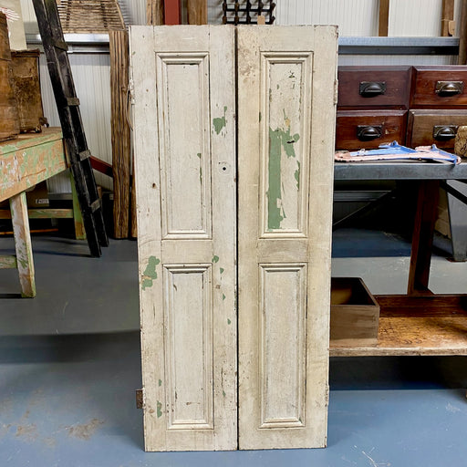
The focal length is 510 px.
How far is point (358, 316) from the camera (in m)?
2.156
